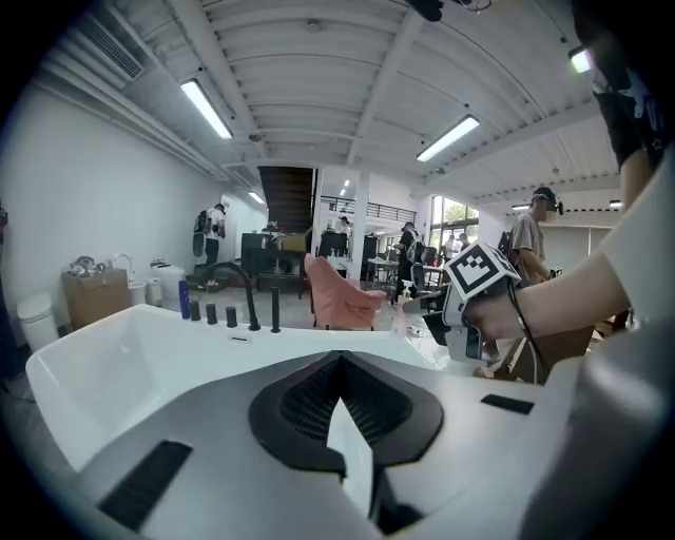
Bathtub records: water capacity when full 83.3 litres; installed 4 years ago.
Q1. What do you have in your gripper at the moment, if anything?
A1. A thin, pale, flat piece, seen between the jaws.

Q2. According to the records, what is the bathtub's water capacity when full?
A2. 83.3 litres

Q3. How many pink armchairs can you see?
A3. There is one pink armchair.

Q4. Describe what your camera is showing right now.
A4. A white bathtub with black fittings is in front of the gripper in a large white-walled room, with a pink armchair, a toilet, several people in the background and an arm reaching in from the right with a device bearing a black-and-white marker.

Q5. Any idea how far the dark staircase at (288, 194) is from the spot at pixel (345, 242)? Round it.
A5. approximately 2.0 metres

